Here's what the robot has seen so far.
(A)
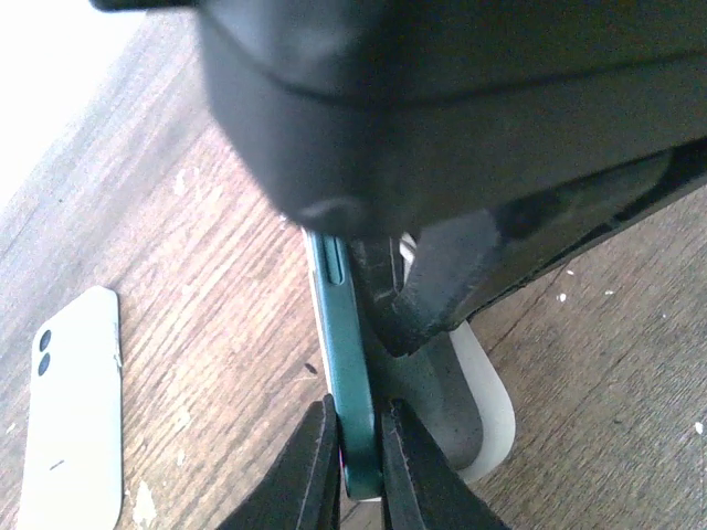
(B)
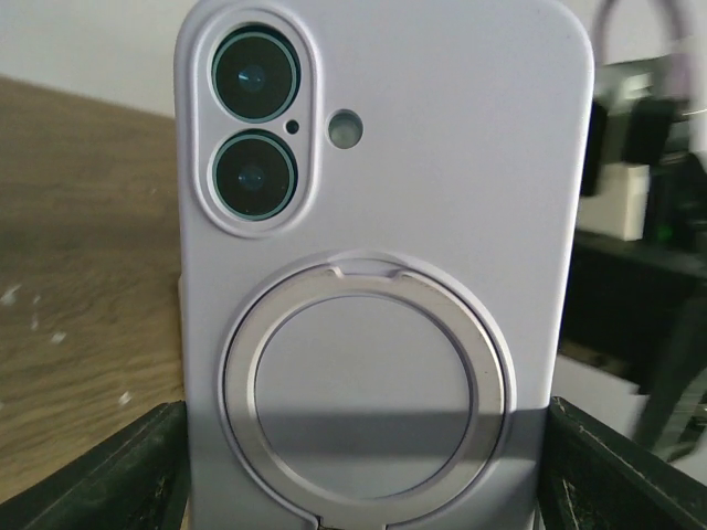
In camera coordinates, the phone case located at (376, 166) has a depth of 0.078 meters.
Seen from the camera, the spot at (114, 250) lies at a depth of 0.412 meters.
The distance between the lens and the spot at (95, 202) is 0.436 meters.
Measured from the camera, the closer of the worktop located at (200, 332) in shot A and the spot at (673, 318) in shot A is the spot at (673, 318) in shot A.
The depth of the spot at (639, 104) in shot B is 0.142 meters.
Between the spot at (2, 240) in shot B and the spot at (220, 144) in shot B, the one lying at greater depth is the spot at (2, 240) in shot B.
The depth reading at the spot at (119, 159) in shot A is 0.367 meters.
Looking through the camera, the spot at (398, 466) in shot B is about 0.084 meters away.
